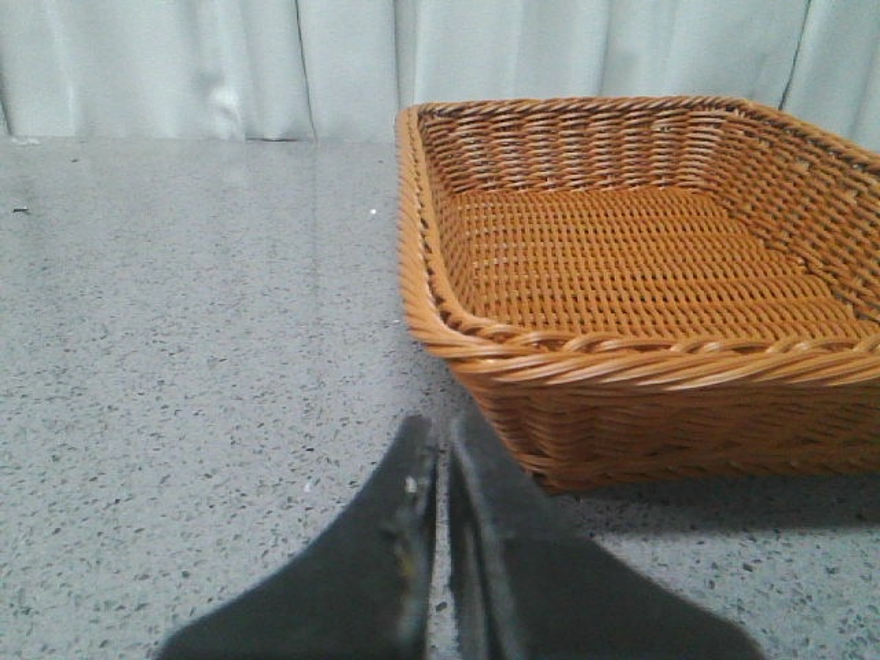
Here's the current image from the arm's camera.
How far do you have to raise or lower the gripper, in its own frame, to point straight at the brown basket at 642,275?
down 3.6cm

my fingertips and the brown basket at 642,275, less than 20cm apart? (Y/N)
N

